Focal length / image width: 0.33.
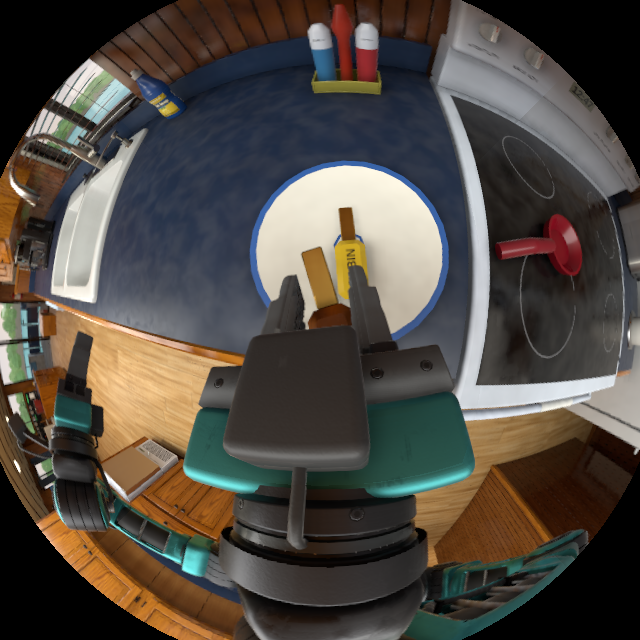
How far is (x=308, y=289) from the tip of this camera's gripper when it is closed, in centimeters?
10.3

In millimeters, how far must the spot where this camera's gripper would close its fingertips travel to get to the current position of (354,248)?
98

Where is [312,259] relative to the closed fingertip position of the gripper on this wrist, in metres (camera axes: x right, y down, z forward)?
(-0.010, -0.023, 0.009)

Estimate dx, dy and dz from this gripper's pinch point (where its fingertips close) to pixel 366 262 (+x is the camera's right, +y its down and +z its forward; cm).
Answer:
(5.0, -4.1, 7.8)

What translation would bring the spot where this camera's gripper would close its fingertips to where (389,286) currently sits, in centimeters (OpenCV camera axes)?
(8.0, -1.5, 8.7)

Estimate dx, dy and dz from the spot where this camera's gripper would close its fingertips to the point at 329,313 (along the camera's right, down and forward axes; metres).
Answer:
(0.003, 0.021, -0.004)

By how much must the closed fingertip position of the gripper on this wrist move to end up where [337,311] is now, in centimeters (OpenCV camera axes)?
(0.9, 2.0, -0.5)

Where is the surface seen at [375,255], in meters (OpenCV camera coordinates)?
(0.068, -0.079, 0.243)

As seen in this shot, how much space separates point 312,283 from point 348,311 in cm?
3.8

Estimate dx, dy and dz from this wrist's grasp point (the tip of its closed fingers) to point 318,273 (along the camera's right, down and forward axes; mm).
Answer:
(-5, -11, 9)

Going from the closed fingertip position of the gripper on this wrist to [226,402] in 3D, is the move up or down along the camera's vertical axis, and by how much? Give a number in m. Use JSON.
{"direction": "down", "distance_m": 0.056}

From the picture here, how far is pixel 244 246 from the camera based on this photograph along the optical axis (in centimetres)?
27.1

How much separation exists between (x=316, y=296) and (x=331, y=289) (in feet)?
0.043

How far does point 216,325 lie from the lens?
0.927 ft

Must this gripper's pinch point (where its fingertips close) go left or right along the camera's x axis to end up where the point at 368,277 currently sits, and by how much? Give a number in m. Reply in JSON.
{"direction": "right", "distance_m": 0.054}

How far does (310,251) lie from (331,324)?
0.063 m

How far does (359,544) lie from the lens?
2.8 cm

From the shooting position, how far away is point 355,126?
9.39 inches

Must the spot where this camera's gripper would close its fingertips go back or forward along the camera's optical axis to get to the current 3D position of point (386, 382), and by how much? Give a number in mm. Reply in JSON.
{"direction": "back", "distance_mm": 92}

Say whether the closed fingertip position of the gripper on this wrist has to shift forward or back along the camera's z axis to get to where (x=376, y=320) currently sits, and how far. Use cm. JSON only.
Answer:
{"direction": "back", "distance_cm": 5.7}
